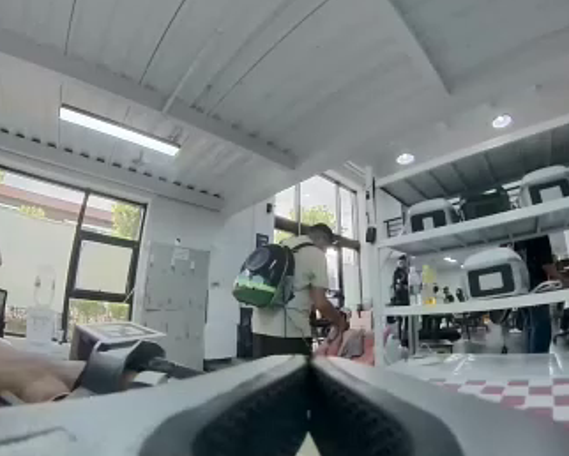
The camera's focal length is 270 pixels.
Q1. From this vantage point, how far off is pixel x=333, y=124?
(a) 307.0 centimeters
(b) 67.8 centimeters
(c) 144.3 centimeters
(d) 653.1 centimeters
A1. a

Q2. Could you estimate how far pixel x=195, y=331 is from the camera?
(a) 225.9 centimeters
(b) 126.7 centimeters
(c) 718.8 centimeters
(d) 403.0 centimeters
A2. d

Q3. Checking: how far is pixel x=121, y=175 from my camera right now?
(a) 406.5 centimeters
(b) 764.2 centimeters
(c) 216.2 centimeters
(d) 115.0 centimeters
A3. a

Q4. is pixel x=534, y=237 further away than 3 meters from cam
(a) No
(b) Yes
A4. a

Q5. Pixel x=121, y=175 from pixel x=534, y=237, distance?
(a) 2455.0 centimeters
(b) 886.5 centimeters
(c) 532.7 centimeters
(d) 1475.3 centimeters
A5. c

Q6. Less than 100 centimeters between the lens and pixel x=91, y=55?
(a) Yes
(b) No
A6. b

